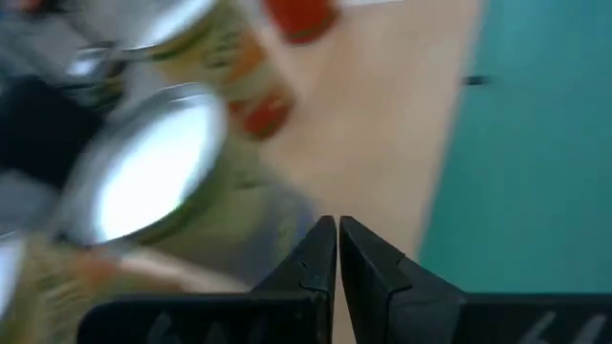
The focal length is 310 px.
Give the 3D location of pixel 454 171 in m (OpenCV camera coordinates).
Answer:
(0.148, -0.004, 0.314)

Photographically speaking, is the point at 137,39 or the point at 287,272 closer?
the point at 287,272

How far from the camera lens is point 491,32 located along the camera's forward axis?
37.4cm

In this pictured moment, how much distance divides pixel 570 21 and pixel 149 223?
456 mm

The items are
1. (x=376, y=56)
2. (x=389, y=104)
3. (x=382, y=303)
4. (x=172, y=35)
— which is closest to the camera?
(x=382, y=303)

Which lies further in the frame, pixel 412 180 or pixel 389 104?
pixel 389 104

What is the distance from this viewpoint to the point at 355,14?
26.0 centimetres

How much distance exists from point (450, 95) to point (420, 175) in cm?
5.8

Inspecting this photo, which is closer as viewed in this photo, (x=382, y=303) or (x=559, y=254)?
(x=382, y=303)

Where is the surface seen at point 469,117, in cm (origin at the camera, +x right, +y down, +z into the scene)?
(17.5, -6.3, 33.6)

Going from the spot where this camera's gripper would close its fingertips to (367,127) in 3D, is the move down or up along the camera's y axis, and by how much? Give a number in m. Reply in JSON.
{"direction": "up", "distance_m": 0.050}

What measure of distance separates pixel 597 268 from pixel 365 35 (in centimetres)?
25.3

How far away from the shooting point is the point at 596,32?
32.2 cm

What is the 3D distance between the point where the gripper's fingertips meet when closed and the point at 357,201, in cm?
7.3

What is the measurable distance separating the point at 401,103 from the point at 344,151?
0.048 m

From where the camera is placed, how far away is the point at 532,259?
9.99 inches

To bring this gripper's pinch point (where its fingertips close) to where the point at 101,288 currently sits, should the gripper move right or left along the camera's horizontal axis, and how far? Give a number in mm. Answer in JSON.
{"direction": "left", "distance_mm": 105}

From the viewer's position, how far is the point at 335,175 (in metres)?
0.194

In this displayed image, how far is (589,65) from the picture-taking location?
0.310 m

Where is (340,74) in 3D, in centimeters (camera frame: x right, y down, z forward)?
(2.4, -7.6, 23.4)

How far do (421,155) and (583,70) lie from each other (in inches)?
10.56

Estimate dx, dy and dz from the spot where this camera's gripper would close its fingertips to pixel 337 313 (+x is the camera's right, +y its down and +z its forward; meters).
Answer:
(0.004, 0.050, 0.045)

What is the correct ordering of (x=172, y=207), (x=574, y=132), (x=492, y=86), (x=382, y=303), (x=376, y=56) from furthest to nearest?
(x=492, y=86) → (x=574, y=132) → (x=376, y=56) → (x=172, y=207) → (x=382, y=303)

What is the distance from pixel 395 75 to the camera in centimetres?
21.3

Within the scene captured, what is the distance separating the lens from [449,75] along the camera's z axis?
196 millimetres

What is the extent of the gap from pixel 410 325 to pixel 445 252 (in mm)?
262

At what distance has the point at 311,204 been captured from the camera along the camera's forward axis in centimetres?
19.1
